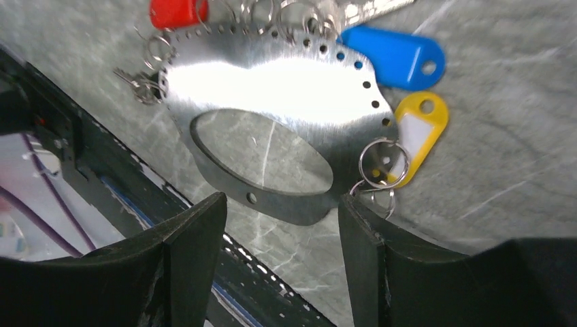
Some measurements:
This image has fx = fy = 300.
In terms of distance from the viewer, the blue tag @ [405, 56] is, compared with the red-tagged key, closer.
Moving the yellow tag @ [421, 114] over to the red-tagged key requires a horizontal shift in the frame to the left.
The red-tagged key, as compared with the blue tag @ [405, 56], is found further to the left in the image.
